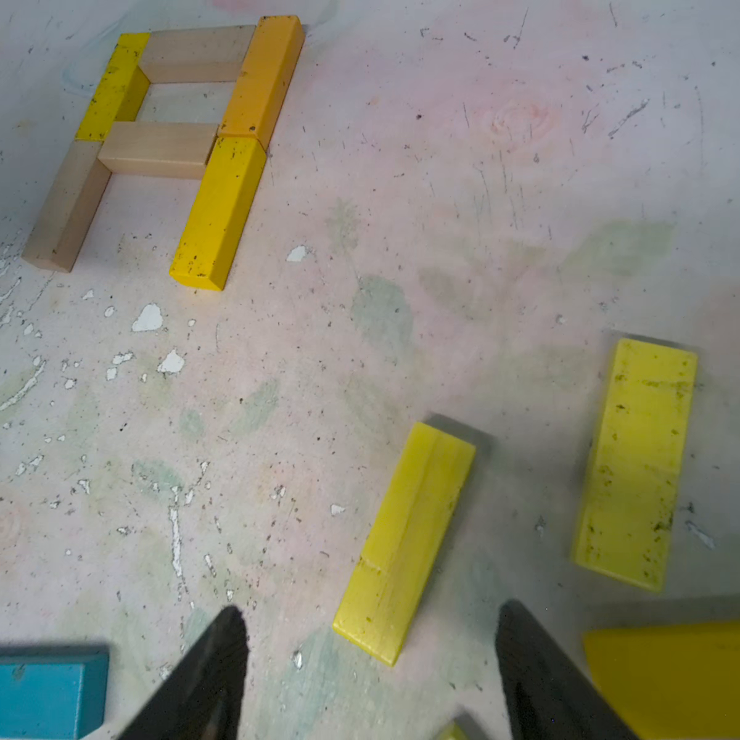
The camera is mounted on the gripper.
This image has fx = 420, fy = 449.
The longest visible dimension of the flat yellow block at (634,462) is 90 millimetres.
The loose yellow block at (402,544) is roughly 29 millimetres across.
